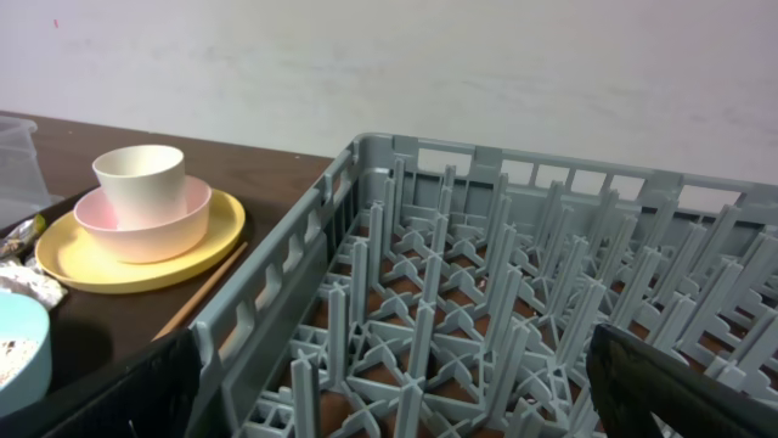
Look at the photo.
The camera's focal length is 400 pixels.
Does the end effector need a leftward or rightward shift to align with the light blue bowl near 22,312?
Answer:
left
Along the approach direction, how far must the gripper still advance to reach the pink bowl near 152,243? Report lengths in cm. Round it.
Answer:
Close to 24 cm.
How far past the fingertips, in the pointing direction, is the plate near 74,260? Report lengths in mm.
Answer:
241 mm forward.
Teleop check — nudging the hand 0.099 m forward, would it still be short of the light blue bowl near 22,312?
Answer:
yes
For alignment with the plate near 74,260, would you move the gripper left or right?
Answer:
The answer is left.
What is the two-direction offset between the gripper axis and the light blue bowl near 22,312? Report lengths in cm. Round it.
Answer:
Move 25 cm to the left and 10 cm down.
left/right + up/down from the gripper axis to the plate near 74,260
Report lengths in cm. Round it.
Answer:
The sideways and vertical offset from the gripper's axis to the plate near 74,260 is 29 cm to the left and 12 cm down.
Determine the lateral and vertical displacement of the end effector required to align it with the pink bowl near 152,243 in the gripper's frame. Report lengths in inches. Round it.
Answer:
The in-plane displacement from the gripper axis to the pink bowl near 152,243 amounts to 8 in to the left and 4 in down.
